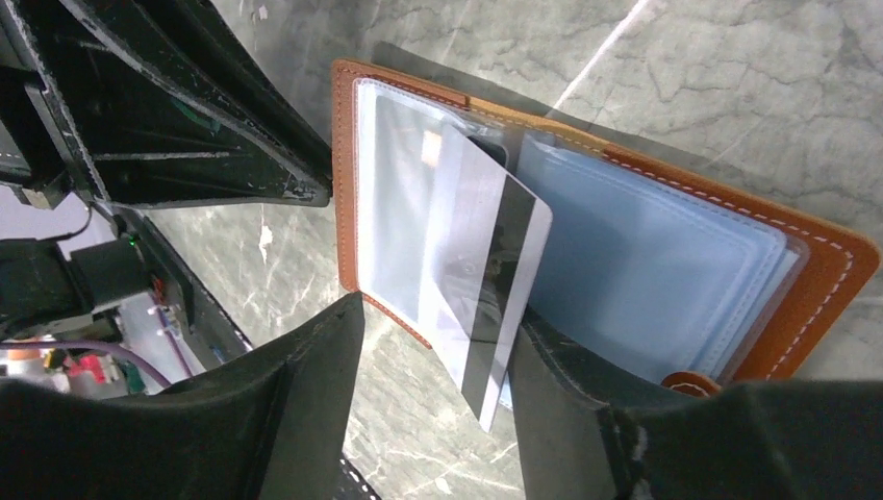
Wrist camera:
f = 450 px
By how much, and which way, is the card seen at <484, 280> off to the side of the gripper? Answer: right by 1.6 cm
